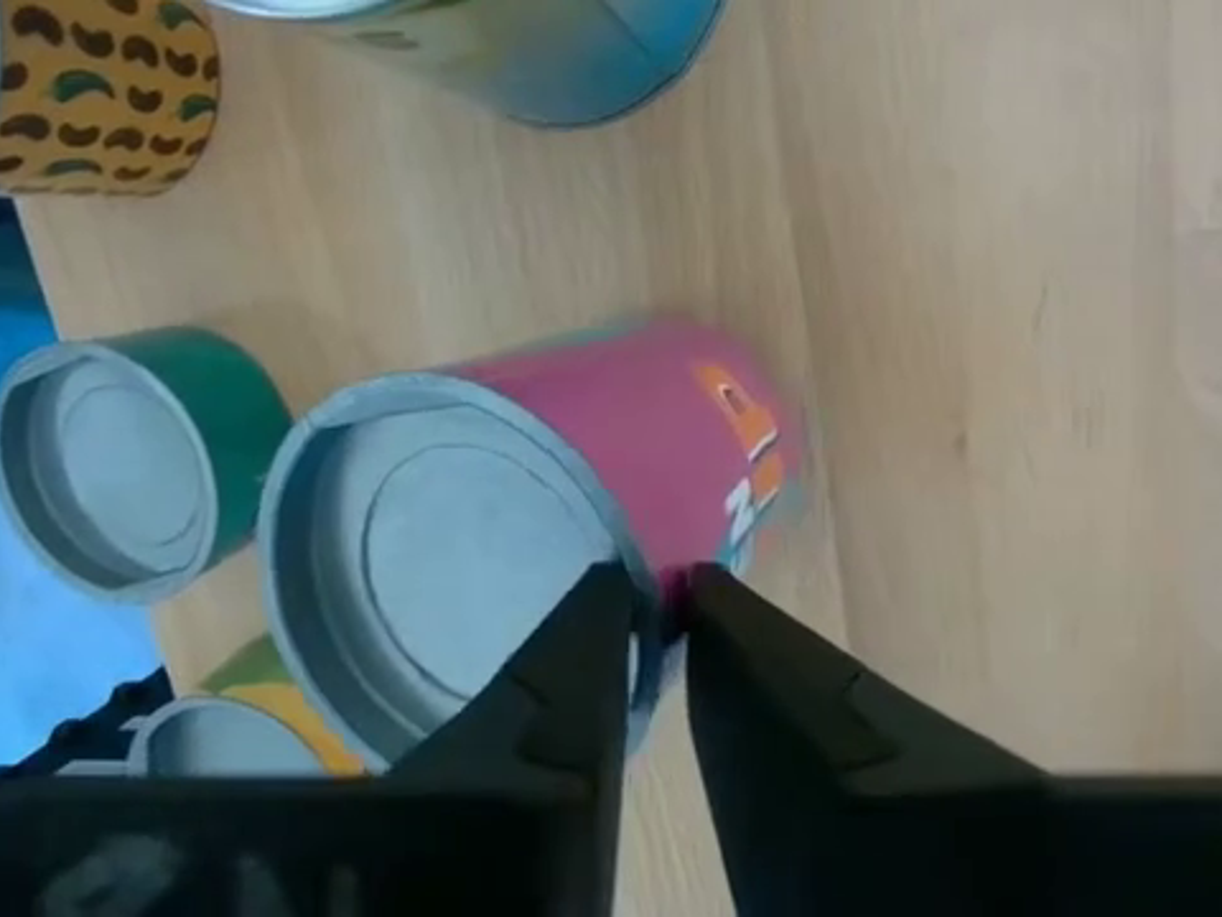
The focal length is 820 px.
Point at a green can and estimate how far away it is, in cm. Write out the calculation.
Location: (138, 429)
Edges: (126, 336), (163, 596)
Span in the image = sqrt((163 - 126)**2 + (596 - 336)**2) = 263 px
True span ~ 6.3 cm
Depth = focal length * true span / span in the image = 820 * 6.3 / 263 = 19.6 cm
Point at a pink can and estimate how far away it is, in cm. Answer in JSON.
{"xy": [596, 447], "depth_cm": 10.4}
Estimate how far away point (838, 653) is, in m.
0.075
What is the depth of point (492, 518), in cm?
11.8
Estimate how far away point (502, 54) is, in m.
0.114
